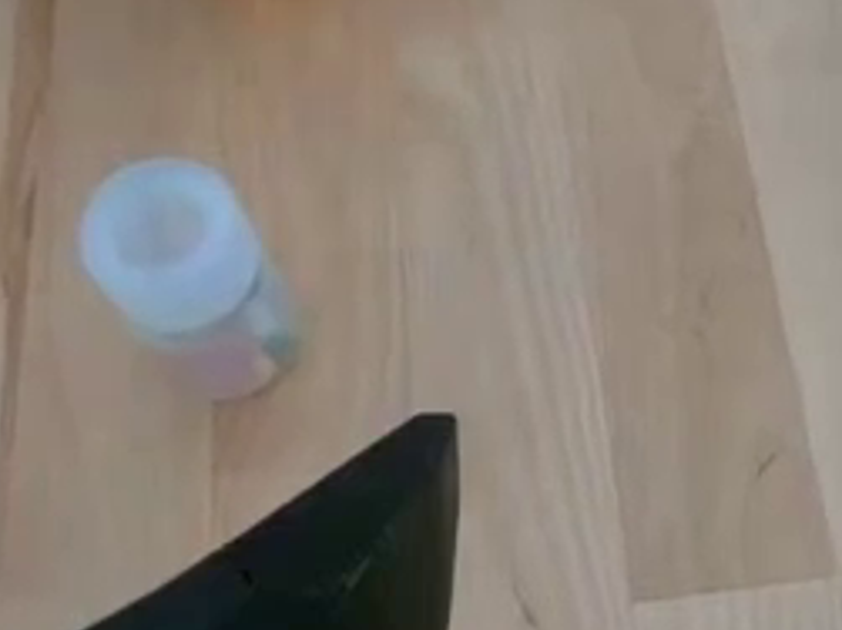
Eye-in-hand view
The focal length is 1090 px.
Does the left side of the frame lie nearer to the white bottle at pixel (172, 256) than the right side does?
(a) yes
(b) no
a
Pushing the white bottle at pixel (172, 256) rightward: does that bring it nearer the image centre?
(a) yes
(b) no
a
